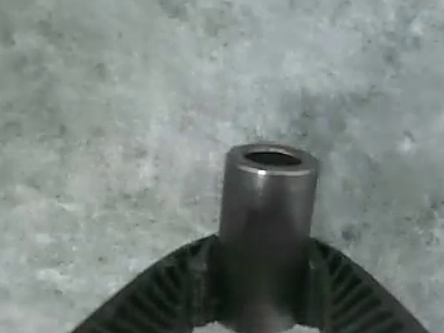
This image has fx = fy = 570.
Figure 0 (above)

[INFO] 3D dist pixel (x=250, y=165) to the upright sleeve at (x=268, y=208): 0.4 in.
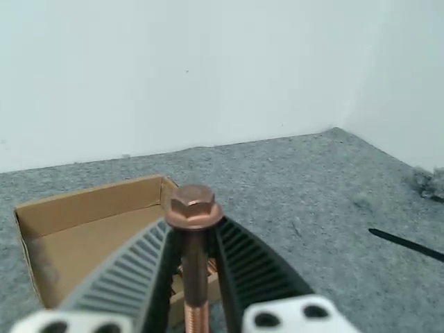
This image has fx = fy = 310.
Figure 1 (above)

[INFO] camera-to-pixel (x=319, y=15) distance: 21.3 in.
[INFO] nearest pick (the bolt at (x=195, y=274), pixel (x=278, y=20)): The bolt at (x=195, y=274).
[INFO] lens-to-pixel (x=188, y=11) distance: 16.7 in.
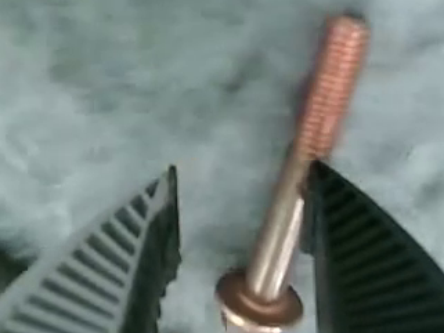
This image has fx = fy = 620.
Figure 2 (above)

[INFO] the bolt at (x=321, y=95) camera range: 4.8 in.
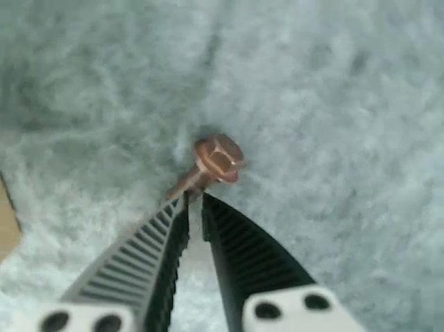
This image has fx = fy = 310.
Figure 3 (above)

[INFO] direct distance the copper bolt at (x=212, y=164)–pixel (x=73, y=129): 2.4 in.
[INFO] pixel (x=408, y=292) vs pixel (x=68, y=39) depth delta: 1.9 in.
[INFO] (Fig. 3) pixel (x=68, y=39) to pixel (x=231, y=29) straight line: 2.4 in.
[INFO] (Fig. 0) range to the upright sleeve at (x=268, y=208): 4.4 in.
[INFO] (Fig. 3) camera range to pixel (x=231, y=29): 4.5 in.
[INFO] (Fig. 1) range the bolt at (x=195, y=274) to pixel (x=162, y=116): 15.7 in.
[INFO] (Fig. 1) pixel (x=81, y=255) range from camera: 12.3 in.
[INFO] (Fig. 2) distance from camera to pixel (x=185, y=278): 6.0 in.
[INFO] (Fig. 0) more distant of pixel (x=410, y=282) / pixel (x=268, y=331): Pixel (x=410, y=282).
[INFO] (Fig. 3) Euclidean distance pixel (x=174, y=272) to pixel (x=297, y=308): 1.8 in.
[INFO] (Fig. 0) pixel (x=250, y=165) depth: 4.4 in.
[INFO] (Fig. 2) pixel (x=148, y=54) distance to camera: 4.9 in.
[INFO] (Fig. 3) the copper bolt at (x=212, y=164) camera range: 4.8 in.
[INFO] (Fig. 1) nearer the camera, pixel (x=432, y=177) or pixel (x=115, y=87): Pixel (x=115, y=87).
